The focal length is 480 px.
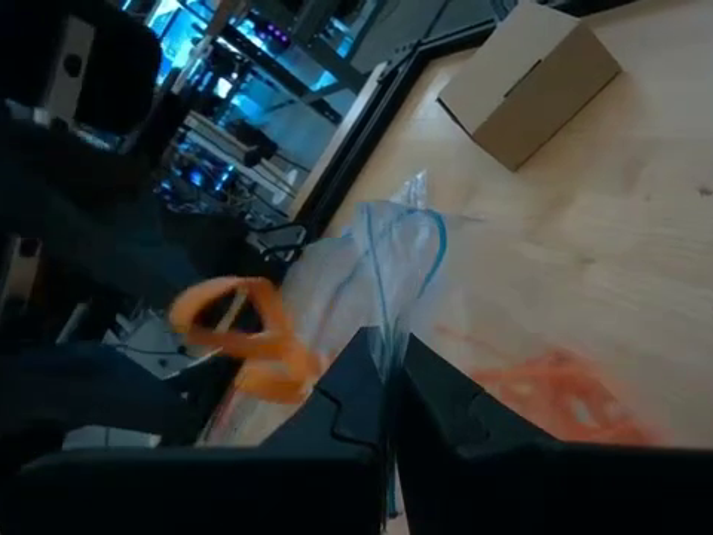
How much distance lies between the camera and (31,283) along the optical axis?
6.29 inches

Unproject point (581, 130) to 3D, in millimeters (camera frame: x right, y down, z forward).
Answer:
(163, -100, 358)

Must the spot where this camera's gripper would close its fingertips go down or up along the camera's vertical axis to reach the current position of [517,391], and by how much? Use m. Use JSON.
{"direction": "down", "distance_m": 0.054}

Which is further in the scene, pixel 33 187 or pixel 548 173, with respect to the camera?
pixel 548 173

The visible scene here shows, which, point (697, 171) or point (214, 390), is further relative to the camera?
point (214, 390)

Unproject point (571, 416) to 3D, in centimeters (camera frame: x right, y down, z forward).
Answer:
(11.2, 7.8, 25.6)

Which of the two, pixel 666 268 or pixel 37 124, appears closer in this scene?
pixel 37 124

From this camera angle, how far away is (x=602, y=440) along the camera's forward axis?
0.782 ft

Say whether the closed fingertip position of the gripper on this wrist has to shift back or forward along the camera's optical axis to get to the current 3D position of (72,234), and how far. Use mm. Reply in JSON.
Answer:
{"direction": "forward", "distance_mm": 26}

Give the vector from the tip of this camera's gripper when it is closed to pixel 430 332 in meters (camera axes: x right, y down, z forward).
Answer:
(0.051, 0.031, 0.267)

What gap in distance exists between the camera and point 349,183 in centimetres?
64.9

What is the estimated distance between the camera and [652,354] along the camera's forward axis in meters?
0.24

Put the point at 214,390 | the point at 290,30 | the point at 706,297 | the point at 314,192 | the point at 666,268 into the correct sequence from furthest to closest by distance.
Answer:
1. the point at 290,30
2. the point at 314,192
3. the point at 214,390
4. the point at 666,268
5. the point at 706,297

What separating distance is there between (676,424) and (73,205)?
254 mm

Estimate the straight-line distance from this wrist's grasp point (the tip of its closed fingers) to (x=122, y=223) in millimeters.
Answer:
89

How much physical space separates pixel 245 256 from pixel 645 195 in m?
0.45

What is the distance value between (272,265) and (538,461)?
60.9 cm

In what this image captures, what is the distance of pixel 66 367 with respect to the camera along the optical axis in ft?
0.47

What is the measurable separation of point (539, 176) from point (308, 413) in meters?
0.35

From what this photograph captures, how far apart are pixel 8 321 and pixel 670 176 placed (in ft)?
1.08

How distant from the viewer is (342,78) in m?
2.18

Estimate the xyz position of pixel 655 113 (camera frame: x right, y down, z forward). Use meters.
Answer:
(0.190, -0.098, 0.314)

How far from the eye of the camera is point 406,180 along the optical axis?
1.739 ft

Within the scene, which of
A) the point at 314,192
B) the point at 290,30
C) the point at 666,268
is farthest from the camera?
the point at 290,30

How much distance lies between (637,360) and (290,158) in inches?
126.97

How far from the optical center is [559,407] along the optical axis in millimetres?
264

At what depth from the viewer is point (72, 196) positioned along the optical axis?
14.0cm
